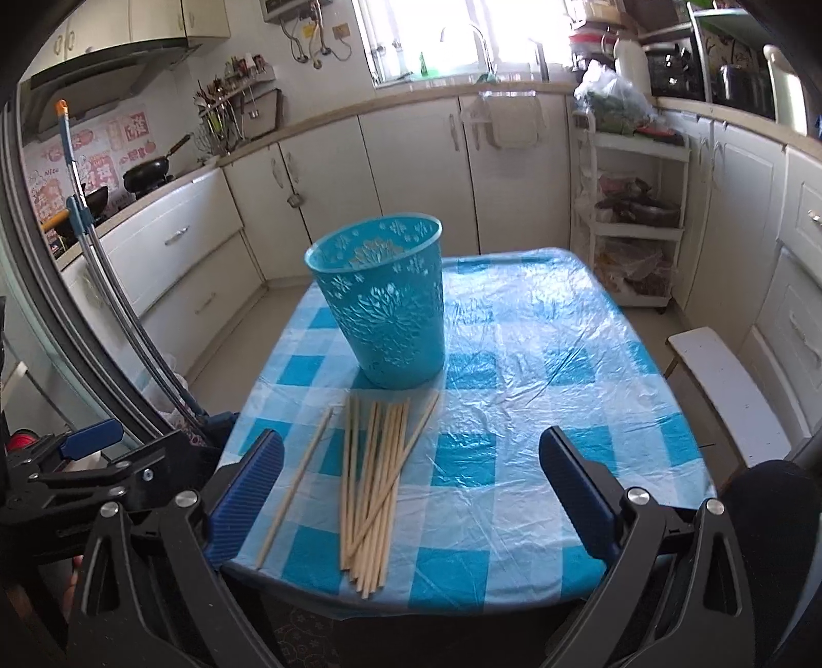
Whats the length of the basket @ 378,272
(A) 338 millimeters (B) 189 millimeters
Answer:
(B)
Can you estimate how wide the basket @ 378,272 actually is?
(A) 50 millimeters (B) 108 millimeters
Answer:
(B)
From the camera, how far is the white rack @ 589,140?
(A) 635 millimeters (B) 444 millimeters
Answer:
(A)
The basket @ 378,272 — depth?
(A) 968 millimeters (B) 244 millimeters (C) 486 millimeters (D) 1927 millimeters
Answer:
(B)
